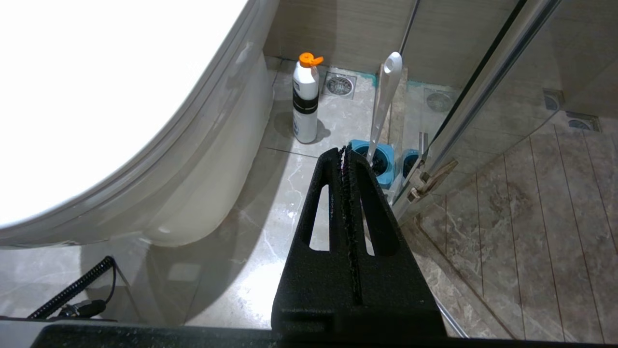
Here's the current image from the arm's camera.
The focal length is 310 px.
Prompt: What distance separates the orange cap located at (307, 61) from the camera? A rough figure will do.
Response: 653 millimetres

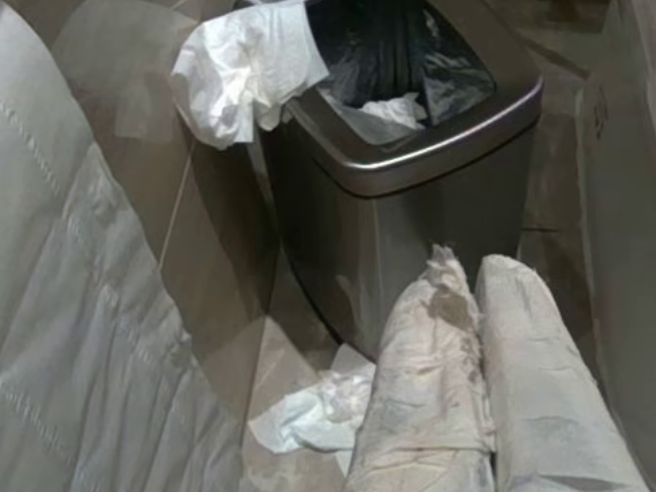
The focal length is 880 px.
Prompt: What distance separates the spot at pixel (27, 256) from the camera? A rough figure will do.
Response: 228 millimetres

